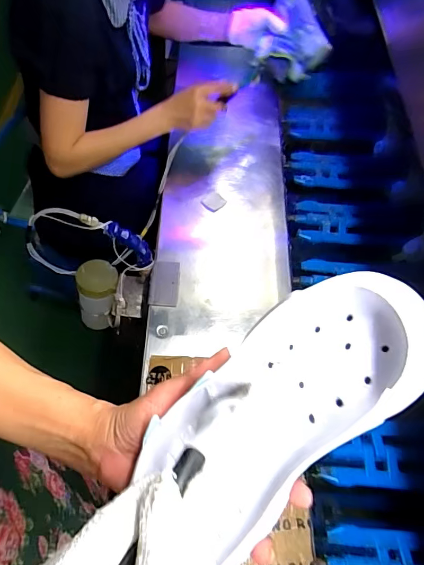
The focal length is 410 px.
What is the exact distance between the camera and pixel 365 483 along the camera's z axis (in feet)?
1.989

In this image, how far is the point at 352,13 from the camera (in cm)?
109.3

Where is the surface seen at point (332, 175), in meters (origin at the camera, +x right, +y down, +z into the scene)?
(0.248, -0.227, 0.893)

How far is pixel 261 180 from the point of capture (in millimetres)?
825

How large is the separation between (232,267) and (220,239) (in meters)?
0.065

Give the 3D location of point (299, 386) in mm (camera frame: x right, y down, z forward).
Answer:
(51, 62, 250)

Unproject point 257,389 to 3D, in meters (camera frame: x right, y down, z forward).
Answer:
(0.027, 0.067, 0.261)

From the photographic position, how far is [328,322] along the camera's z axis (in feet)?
0.815

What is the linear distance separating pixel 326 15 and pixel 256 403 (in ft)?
3.879

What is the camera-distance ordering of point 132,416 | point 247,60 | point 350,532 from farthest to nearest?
point 247,60 → point 350,532 → point 132,416

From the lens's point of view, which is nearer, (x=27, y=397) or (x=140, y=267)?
(x=27, y=397)

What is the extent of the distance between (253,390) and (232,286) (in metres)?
0.445

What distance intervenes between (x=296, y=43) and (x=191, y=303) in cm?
57.0

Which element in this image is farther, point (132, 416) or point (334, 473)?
point (334, 473)

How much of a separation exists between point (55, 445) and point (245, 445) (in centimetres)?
15.3

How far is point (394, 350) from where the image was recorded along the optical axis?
0.754ft

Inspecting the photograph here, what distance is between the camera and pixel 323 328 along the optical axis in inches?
9.84

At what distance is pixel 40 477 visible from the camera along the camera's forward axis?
1.426ft

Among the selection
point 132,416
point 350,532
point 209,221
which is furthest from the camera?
point 209,221

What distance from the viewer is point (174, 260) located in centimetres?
72.8

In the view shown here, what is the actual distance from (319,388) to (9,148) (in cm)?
109.0

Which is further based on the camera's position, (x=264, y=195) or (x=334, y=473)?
(x=264, y=195)

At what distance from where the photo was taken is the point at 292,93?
1.026 metres
